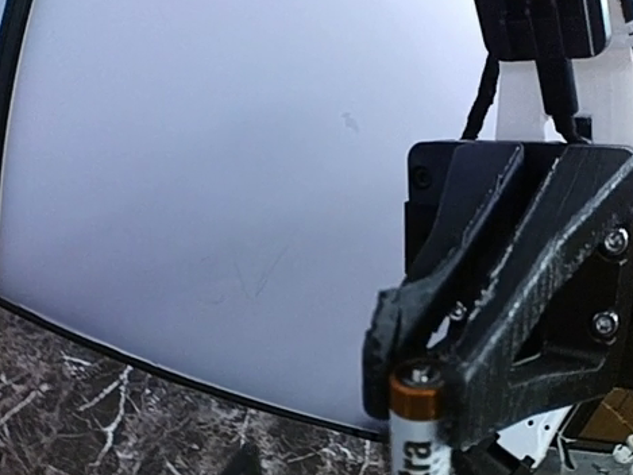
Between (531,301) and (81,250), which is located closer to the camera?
(531,301)

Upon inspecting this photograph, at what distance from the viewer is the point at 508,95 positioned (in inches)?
5.06

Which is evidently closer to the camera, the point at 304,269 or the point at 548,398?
the point at 548,398

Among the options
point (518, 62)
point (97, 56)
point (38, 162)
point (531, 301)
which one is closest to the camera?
point (531, 301)

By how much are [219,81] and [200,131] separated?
0.222 ft

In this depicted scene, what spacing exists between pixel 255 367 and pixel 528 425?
400 millimetres

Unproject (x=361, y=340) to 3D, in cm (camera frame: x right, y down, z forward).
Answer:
(6.2, 14.6, 64.3)

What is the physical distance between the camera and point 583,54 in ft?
0.321

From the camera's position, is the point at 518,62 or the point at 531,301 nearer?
the point at 531,301

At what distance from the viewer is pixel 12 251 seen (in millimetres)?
640

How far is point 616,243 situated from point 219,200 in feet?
1.760

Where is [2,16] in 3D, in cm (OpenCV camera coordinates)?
(-45.0, -30.4, 49.8)

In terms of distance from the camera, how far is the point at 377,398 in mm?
70

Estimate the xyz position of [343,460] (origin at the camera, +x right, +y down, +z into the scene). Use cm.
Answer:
(3.2, 28.9, 55.1)

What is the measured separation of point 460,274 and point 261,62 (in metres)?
0.507

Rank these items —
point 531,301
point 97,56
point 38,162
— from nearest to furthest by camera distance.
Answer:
point 531,301 → point 97,56 → point 38,162

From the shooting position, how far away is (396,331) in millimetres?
70

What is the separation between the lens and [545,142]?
0.114 metres

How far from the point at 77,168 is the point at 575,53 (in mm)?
638

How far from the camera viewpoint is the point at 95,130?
57.2 cm

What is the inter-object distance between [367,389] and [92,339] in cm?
71.7

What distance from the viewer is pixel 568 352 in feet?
0.336

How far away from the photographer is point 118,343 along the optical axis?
2.204ft
